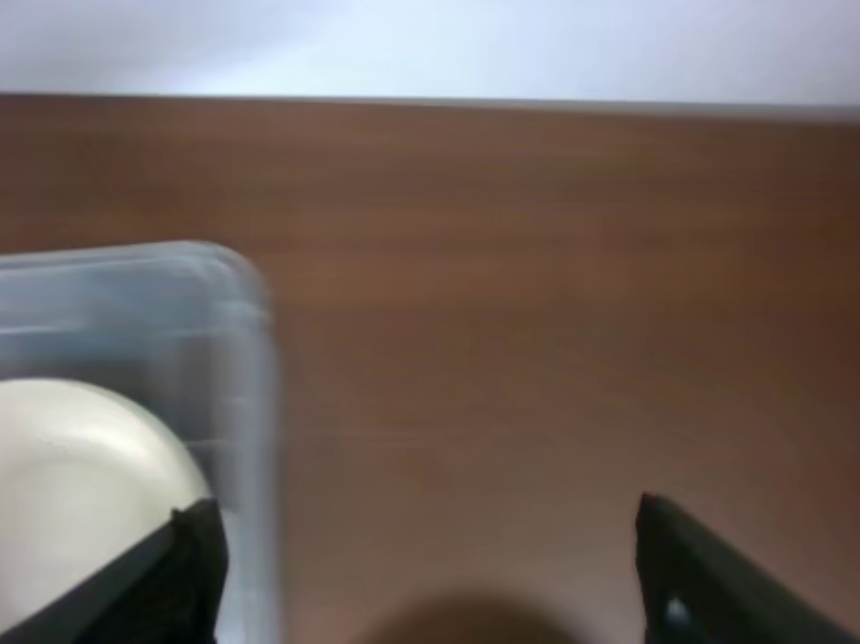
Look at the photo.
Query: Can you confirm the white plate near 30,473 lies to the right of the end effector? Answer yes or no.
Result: no
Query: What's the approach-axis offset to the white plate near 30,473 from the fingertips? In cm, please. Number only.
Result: 20.0
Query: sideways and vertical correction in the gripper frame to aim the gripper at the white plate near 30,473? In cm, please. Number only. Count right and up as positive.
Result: [-22.7, -15.7]
